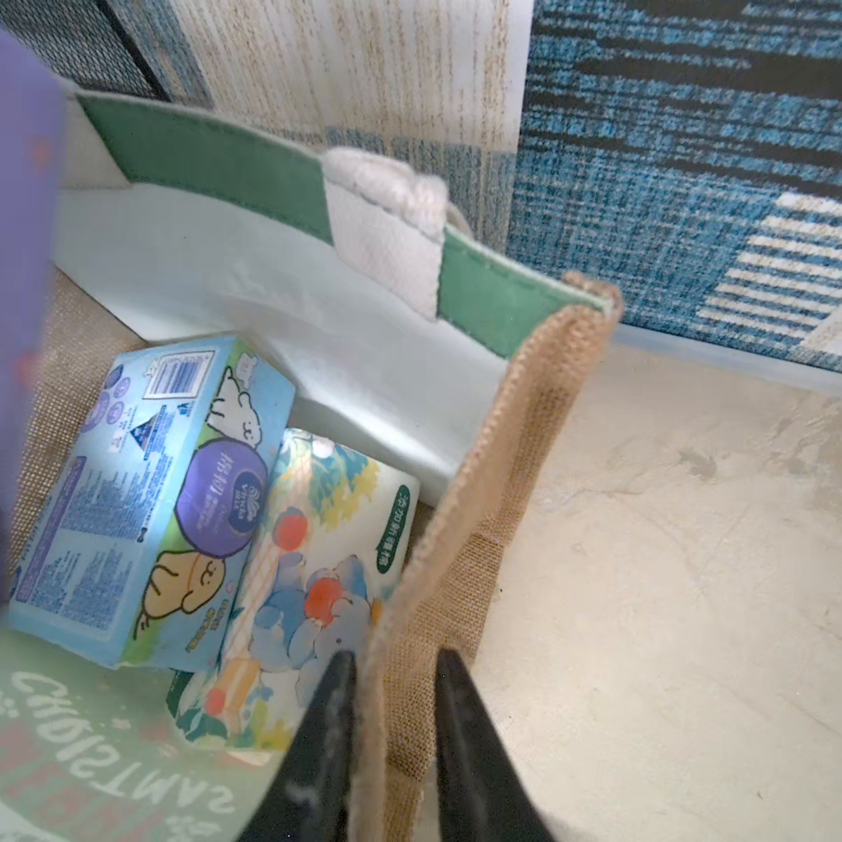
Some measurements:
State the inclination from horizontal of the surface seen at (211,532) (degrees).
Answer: 57 deg.
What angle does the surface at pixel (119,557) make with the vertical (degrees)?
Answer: 81 deg.
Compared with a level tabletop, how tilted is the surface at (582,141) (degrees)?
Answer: 89 deg.
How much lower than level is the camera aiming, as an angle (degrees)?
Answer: 68 deg.
